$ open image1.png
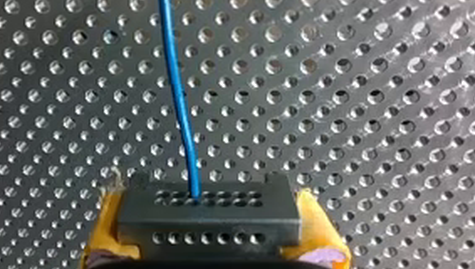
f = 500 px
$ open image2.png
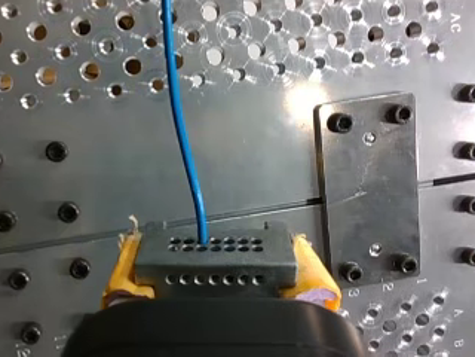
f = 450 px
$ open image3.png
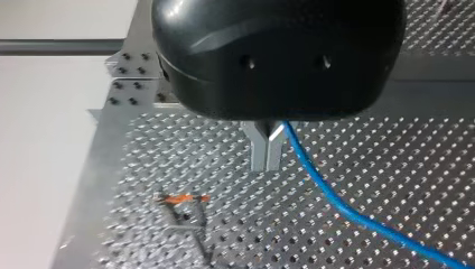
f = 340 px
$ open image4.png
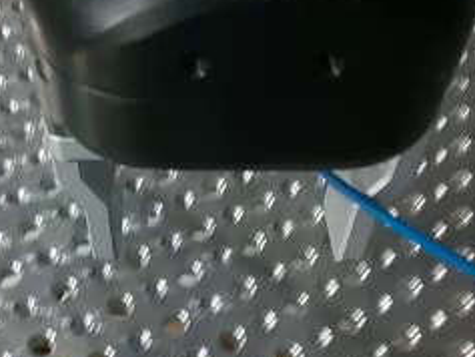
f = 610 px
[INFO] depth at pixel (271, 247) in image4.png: 23 cm
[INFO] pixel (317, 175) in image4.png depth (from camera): 26 cm
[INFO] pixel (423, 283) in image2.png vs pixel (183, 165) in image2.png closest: pixel (183, 165) in image2.png
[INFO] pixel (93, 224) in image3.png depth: 41 cm
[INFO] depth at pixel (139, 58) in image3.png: 55 cm
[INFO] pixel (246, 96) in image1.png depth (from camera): 33 cm
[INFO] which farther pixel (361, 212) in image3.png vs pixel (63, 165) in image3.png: pixel (63, 165) in image3.png
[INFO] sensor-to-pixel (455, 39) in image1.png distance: 29 cm
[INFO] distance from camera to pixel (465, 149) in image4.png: 28 cm
